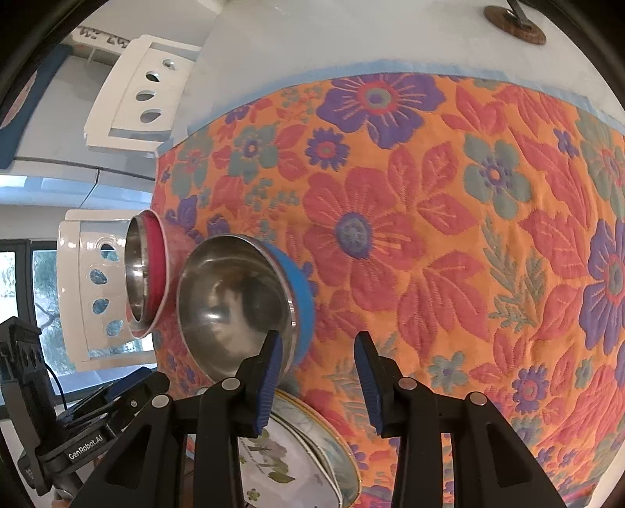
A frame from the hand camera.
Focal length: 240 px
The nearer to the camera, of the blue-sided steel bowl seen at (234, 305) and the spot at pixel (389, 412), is the spot at pixel (389, 412).
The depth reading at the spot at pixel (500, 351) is 13.3 cm.
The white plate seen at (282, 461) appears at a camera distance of 19.4 cm.
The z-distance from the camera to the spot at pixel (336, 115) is 18.3 cm.
